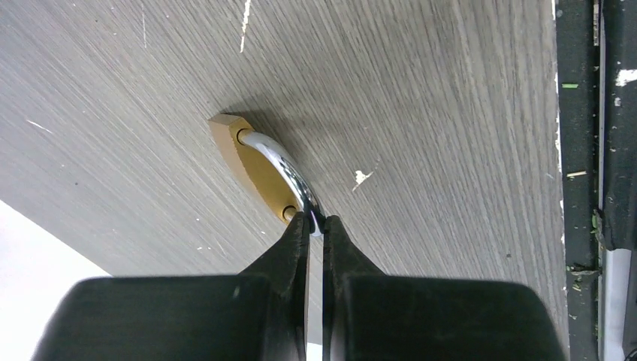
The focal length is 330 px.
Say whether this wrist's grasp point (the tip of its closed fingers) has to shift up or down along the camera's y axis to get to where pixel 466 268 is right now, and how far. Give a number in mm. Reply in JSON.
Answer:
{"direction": "down", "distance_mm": 43}

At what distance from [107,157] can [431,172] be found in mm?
274

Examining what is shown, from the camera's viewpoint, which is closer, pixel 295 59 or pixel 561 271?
pixel 295 59

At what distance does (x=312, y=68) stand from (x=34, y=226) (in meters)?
0.63

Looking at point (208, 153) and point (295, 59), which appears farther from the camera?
point (208, 153)

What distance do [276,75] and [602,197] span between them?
172 mm

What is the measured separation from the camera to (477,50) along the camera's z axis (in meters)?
0.12

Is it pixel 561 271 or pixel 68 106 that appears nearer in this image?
pixel 561 271

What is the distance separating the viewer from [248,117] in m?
0.19

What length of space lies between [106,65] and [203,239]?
0.642 feet

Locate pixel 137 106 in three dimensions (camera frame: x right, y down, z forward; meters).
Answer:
(-0.124, -0.052, 0.220)

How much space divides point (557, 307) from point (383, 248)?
12.6 cm

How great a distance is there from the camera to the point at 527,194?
0.17 meters

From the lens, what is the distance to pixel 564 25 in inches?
4.44

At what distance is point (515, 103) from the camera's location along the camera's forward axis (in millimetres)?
135

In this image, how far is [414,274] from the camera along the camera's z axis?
0.26 meters

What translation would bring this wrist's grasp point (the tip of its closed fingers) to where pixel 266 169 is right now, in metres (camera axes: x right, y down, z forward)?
(-0.025, -0.025, 0.025)

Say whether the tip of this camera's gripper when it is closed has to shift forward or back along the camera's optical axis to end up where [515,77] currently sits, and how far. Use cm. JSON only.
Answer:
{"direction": "back", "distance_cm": 2.2}

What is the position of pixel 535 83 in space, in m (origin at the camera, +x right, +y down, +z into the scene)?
(0.086, -0.039, 0.126)

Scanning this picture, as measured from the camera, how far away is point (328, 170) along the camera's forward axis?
0.664ft

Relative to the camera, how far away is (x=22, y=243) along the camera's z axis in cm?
53.4

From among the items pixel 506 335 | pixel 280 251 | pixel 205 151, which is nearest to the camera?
pixel 506 335

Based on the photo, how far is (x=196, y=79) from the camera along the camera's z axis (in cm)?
18.5

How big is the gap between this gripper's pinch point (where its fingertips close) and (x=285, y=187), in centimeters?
3.6

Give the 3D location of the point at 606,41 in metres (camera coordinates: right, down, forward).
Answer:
(0.099, -0.048, 0.111)

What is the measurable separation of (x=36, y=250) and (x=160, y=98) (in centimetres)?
53.7

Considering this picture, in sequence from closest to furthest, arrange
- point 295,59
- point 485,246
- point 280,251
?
point 280,251, point 295,59, point 485,246
